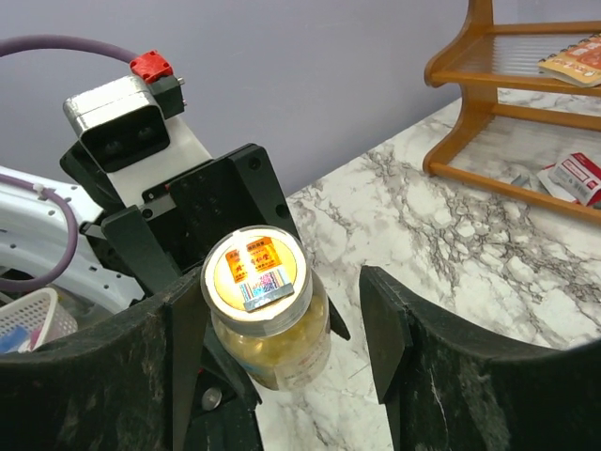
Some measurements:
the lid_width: 4 cm.
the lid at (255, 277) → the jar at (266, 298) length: 1 cm.
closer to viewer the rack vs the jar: The jar.
